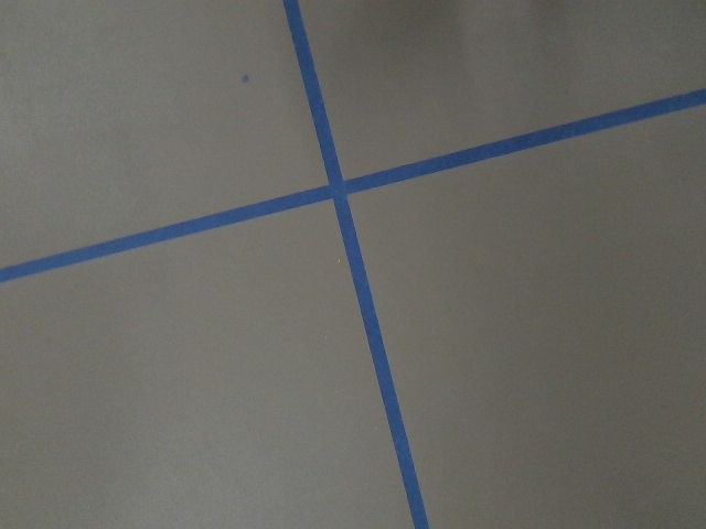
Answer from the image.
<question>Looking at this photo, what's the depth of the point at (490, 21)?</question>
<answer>approximately 33.9 centimetres</answer>
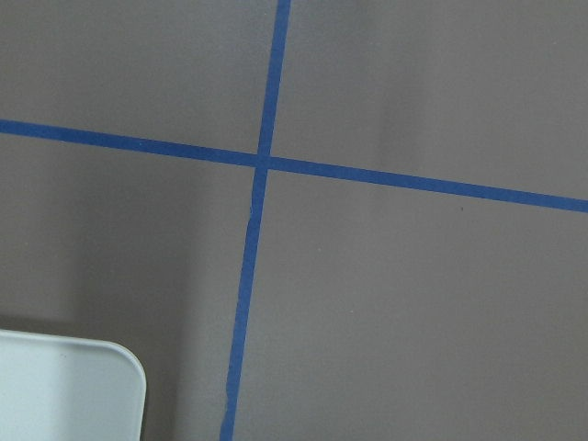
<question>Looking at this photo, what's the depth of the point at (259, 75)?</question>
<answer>approximately 33.1 centimetres</answer>
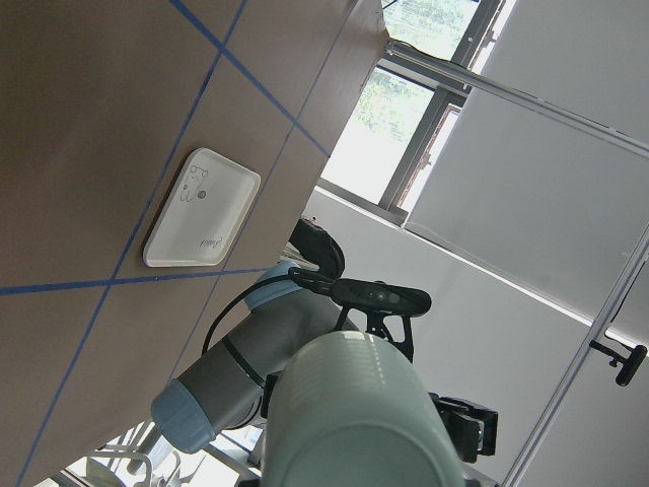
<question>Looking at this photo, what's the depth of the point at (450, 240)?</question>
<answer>approximately 261.5 centimetres</answer>
